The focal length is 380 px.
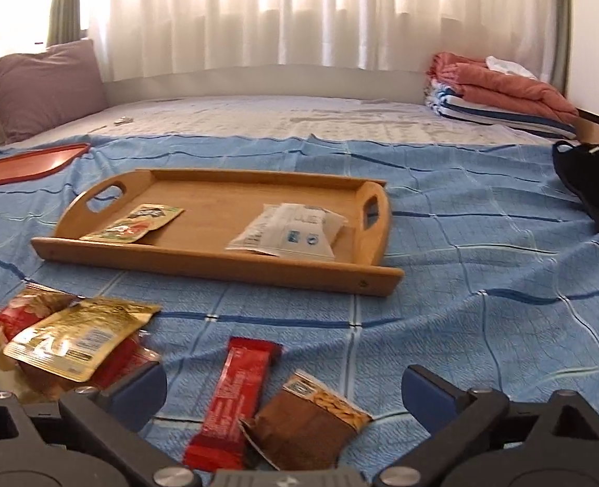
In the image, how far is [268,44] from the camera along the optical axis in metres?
1.534

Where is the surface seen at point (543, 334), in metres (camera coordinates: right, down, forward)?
(0.200, 0.070, 0.266)

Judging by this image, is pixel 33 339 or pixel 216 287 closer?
pixel 33 339

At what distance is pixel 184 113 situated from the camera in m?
1.253

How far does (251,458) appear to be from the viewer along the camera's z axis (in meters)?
0.175

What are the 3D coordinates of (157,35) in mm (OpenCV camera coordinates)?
(-652, -986, 1548)

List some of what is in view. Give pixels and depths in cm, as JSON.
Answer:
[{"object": "brown nut packet", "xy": [308, 424], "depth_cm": 18.1}, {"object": "red wrapped bar", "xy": [234, 400], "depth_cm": 19.7}, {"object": "green-and-orange sachet", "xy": [135, 221], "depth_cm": 40.5}, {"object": "white printed packet", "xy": [287, 237], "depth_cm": 34.2}]

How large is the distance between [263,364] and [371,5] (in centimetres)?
160.5

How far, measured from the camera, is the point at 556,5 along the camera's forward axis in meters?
1.230

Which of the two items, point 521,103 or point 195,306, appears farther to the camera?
point 521,103

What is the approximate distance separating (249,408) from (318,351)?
6.6cm

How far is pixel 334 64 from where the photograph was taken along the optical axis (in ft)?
5.040

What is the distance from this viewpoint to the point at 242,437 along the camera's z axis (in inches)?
7.01

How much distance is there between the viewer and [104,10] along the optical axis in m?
1.486

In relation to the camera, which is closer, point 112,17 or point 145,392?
point 145,392

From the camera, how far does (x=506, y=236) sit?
0.401 metres

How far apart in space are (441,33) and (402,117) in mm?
629

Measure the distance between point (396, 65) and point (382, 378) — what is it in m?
1.574
